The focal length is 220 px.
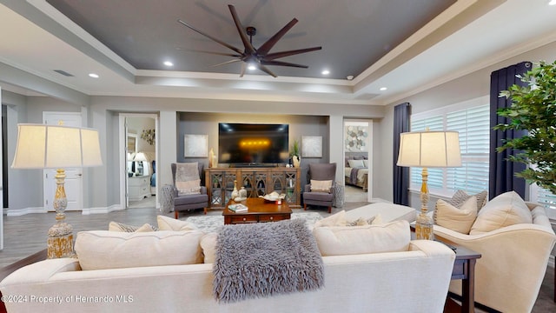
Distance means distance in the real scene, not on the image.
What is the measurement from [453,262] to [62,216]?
2362mm

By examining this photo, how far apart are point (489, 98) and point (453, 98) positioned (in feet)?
1.92

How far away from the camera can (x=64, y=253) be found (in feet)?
4.32

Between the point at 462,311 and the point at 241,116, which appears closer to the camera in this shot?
the point at 462,311

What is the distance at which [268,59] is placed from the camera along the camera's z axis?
8.97 ft

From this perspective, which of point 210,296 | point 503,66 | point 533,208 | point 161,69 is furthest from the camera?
point 161,69

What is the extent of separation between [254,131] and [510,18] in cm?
415

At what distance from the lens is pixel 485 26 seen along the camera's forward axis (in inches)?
87.2

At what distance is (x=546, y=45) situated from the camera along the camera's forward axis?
95.8 inches

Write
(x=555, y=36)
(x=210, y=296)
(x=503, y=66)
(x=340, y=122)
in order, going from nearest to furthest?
(x=210, y=296) < (x=555, y=36) < (x=503, y=66) < (x=340, y=122)

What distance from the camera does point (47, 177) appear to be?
4.57m

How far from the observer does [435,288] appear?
1165mm

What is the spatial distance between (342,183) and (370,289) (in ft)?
14.0

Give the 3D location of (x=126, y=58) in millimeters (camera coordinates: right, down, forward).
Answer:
(-2473, -1595, 3543)

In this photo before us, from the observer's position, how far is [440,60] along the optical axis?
3037mm

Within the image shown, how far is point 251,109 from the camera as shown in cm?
495

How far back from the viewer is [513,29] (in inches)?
89.0

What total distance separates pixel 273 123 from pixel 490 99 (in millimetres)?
3903

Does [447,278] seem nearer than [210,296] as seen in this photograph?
No

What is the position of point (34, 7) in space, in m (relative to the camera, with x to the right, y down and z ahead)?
(-2.42, -1.48, 2.16)

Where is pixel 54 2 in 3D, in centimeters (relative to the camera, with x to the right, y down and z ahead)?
(-229, -158, 222)

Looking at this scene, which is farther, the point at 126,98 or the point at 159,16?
the point at 126,98

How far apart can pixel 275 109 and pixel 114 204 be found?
4.19 meters
